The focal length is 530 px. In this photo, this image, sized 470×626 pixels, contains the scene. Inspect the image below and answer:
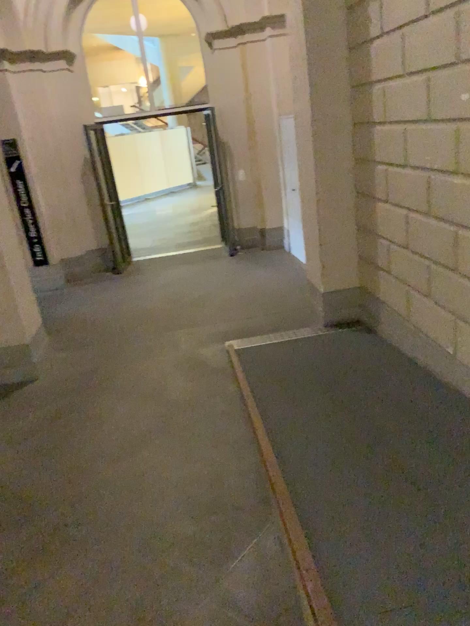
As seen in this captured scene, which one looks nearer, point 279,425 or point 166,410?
point 279,425

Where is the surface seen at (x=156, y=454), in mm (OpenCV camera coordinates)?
(-487, 939, 3318)

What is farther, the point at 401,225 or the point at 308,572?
the point at 401,225

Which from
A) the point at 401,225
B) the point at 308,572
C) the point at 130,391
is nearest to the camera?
the point at 308,572

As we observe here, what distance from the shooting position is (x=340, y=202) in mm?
4566

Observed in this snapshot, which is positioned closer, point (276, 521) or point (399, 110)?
point (276, 521)

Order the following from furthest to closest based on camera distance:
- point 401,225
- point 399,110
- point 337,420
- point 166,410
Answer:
point 166,410 → point 401,225 → point 399,110 → point 337,420

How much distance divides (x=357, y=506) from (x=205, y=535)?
31.0 inches

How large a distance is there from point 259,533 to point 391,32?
9.89 feet

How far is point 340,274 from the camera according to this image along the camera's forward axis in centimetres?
484

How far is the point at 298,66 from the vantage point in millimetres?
4348

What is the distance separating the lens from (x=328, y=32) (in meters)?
4.11

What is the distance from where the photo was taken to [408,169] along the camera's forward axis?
3.32m

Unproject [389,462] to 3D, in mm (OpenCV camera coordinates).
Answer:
(770, 774, 2607)

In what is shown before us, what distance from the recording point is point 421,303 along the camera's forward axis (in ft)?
11.3

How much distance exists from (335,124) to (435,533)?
3.30 metres

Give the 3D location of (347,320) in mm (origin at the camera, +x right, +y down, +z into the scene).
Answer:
(1062, 133, 4914)

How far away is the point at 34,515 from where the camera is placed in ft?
9.59

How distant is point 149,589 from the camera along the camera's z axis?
2348mm

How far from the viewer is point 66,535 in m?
2.74

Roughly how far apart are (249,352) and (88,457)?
5.27 ft

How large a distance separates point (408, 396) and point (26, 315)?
10.7 ft

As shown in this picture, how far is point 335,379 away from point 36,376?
2.64m
